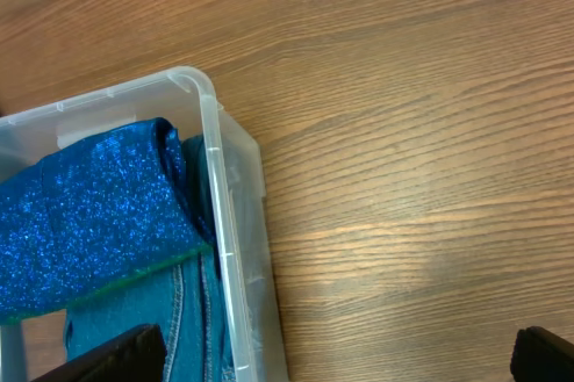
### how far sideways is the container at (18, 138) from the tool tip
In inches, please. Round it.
Around 12 inches to the left.

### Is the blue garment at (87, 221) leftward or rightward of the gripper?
Left, as far as I can tell.

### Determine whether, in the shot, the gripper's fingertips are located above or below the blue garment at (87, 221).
The gripper's fingertips appear below the blue garment at (87, 221) in the shot.

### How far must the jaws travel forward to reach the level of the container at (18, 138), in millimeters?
It's 271 millimeters.

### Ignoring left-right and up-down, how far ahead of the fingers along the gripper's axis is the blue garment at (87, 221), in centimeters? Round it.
20 centimeters from the fingertips.

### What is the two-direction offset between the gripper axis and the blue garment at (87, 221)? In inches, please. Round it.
The gripper should go 8 inches to the left and 3 inches down.

